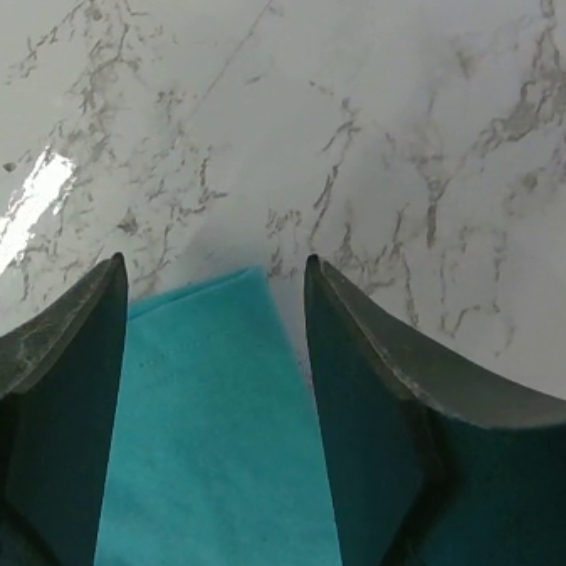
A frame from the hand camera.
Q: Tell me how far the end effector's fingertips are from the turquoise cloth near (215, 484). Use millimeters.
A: 66 mm.
